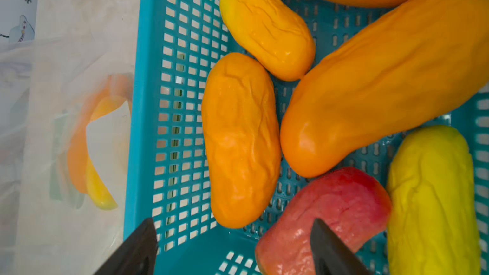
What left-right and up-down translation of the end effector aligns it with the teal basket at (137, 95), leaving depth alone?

The move is 7.9 centimeters to the left and 2.4 centimeters up.

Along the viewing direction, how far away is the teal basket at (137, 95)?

Somewhere near 16.7 centimeters.

